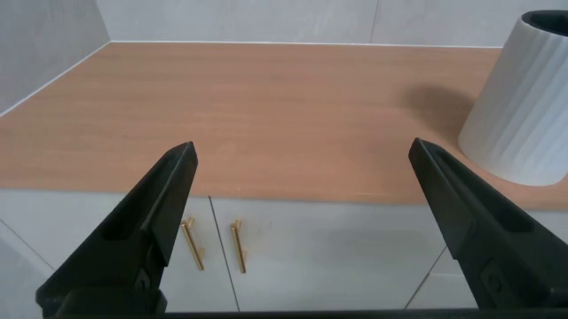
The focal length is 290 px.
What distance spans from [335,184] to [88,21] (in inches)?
31.55

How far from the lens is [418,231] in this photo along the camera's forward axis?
1.523 feet

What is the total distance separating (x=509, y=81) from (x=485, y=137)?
84 millimetres

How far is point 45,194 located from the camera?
43.7 centimetres

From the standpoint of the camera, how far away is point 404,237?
0.477m

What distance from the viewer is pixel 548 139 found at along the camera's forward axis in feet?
1.194

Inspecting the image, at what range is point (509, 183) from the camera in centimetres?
41.8

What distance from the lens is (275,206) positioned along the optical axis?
42.4 centimetres

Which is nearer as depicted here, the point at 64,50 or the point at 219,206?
the point at 219,206

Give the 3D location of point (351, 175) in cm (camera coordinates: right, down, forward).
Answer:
(10.3, 1.9, 43.2)

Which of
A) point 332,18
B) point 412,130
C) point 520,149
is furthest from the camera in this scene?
point 332,18

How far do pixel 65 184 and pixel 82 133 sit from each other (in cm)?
13.1

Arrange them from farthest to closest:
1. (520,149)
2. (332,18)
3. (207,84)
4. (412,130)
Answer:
(332,18)
(207,84)
(412,130)
(520,149)

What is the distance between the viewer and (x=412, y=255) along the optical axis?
52.6cm

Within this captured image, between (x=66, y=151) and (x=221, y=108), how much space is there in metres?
0.271

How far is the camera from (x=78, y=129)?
0.519 metres

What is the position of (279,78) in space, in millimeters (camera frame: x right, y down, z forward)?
(-8, -196, 678)

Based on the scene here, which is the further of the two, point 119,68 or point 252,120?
point 119,68

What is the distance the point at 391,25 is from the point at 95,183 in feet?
2.686

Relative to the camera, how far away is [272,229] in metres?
0.475

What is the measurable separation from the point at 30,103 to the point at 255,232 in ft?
1.766

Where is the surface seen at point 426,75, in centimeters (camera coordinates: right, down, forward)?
(34.8, -20.9, 69.8)

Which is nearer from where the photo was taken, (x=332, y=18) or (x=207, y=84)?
(x=207, y=84)
